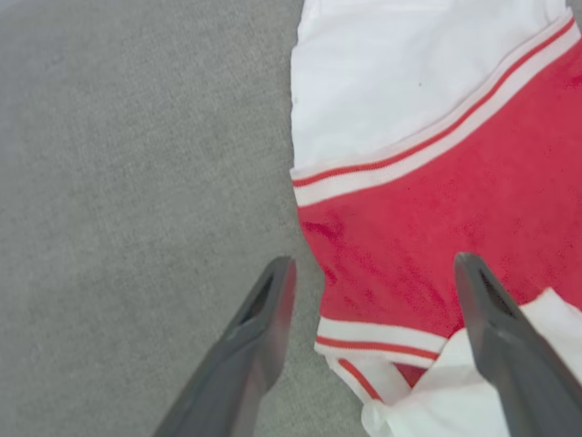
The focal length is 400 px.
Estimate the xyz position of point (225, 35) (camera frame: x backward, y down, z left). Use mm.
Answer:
(-253, -112, 40)

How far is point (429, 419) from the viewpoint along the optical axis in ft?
0.55

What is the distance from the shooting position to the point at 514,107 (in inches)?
7.45

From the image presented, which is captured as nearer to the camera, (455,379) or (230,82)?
(455,379)

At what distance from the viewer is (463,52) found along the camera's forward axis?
198 mm

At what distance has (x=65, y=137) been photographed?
26.2 centimetres

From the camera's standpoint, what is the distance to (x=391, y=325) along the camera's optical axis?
0.19 metres

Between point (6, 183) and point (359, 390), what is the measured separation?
233 millimetres

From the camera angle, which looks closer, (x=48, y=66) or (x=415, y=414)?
(x=415, y=414)

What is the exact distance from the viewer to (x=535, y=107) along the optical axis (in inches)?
7.39

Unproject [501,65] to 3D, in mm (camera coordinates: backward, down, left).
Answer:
(-192, -82, -111)

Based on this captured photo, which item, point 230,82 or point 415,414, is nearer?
point 415,414

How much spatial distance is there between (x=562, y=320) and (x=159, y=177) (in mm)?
220

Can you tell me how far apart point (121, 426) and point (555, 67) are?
0.29 metres

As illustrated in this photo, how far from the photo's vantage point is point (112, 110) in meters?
0.26

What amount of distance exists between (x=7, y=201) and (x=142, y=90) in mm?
99

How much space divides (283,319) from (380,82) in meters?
0.16

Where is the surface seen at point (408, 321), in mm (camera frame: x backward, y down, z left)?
(-184, 49, -55)

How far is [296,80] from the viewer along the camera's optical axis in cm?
22.1

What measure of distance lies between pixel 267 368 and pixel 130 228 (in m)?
0.17

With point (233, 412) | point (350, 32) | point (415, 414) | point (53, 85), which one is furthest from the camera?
point (53, 85)

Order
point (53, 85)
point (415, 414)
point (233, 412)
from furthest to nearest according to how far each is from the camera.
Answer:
point (53, 85) → point (415, 414) → point (233, 412)

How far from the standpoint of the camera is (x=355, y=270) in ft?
0.64
